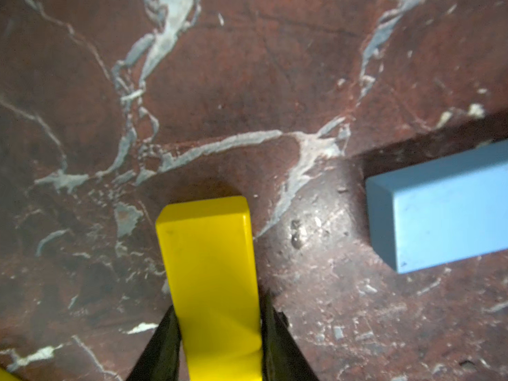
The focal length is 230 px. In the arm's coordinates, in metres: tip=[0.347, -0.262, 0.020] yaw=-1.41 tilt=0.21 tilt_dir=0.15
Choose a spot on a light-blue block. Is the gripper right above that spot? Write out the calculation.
Light-blue block: pixel (458, 206)
Where the gripper would land: (220, 313)
Error right in the picture ≈ 0.072 m
Error up in the picture ≈ 0.048 m
Picture right, in the arm's axes = (cos(yaw), sin(yaw)) = (cos(-1.41), sin(-1.41)) = (0.160, -0.987)
Picture up, in the arm's axes = (-sin(yaw), cos(yaw)) = (0.987, 0.160)
Move = error right * picture right + error up * picture up = 0.072 * (0.160, -0.987) + 0.048 * (0.987, 0.160) = (0.059, -0.063) m
Goal = tip + move = (0.347, -0.262) + (0.059, -0.063) = (0.406, -0.325) m
Distance to move = sqrt(0.059^2 + (-0.063)^2) = 0.086 m
Lined up (within 0.02 m)? 0.086 >= 0.02, so no
